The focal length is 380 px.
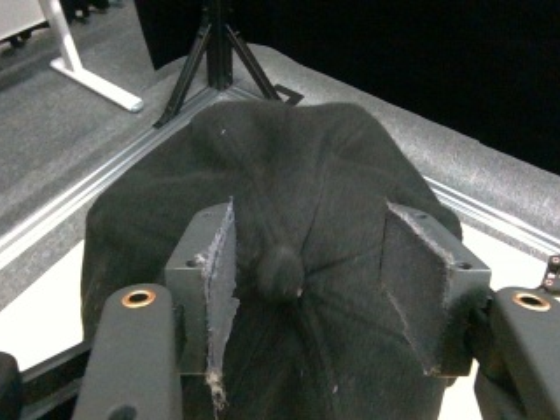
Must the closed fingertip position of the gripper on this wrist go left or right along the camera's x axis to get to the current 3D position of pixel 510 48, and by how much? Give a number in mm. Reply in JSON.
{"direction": "right", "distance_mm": 661}

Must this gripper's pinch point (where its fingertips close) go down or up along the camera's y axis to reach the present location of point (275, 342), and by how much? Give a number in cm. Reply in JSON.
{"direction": "down", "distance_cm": 4.3}

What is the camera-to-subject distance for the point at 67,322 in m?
0.370

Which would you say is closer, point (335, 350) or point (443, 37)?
point (335, 350)

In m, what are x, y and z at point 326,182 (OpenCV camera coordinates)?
(0.019, -0.011, 0.158)

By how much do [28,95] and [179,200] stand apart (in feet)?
5.666

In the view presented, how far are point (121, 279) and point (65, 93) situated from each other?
1678mm

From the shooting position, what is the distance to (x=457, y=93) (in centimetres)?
129.1

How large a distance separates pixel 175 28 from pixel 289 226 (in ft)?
4.897

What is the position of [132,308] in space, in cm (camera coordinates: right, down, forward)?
(-2.6, 1.7, 6.6)

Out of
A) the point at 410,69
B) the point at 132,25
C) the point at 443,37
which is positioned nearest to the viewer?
the point at 443,37

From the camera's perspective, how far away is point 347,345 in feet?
0.470

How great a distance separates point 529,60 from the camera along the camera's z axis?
1092 millimetres

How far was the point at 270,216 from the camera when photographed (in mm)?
150

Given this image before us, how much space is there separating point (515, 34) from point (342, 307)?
4.097ft

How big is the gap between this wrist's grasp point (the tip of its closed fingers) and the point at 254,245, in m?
0.037

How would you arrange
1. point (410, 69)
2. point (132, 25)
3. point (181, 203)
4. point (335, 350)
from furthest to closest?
point (132, 25), point (410, 69), point (181, 203), point (335, 350)

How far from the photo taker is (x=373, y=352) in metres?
0.146

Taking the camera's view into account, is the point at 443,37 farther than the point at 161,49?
No

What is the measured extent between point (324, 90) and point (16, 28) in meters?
1.191

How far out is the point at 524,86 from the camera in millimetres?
1148

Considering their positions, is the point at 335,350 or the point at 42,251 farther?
the point at 42,251

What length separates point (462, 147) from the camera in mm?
1474

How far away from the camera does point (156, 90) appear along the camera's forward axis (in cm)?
161.2

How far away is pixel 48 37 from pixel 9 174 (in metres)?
0.863

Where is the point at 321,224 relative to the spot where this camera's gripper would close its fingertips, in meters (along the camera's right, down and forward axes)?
(0.007, -0.002, 0.033)

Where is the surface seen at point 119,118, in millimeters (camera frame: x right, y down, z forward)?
(-631, -362, 1486)
